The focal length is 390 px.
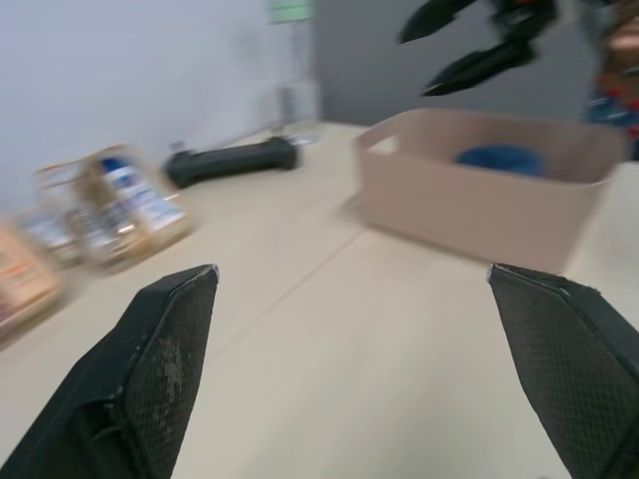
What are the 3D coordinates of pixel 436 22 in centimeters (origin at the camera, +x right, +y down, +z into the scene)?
(9.4, -17.2, 31.4)

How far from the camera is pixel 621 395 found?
0.194 ft

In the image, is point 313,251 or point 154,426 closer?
point 154,426

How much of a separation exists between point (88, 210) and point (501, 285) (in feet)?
1.51

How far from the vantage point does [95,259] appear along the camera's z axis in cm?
42.3

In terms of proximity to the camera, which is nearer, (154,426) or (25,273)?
(154,426)

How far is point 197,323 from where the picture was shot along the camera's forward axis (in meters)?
0.08

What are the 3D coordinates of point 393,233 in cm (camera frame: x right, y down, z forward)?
(8.4, -0.6, 44.3)

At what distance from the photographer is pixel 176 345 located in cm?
7.1

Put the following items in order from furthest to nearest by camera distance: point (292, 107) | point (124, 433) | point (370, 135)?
point (292, 107) > point (370, 135) > point (124, 433)

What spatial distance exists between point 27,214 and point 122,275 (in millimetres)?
151

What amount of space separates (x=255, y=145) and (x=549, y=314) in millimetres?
630

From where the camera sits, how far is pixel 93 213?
44.1cm

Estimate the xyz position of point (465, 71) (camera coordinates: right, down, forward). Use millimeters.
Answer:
(117, -132, 313)

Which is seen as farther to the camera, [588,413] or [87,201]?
[87,201]

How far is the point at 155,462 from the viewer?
6.3cm

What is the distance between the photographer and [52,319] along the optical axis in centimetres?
37.2

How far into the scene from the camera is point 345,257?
41.3 centimetres

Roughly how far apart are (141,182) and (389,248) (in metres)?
0.31

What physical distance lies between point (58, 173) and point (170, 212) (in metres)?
0.13

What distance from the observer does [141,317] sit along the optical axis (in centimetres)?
6.7

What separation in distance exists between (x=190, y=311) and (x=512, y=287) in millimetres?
70

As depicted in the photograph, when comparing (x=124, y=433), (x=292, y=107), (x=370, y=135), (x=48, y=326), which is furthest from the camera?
(x=292, y=107)
